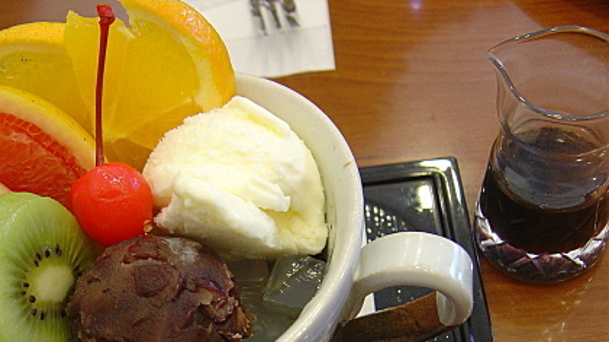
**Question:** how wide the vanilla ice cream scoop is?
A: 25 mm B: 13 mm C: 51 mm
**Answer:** C: 51 mm

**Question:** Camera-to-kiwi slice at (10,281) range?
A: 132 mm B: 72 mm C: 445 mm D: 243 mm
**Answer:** D: 243 mm

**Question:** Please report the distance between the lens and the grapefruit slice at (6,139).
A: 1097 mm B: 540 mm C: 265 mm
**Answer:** C: 265 mm

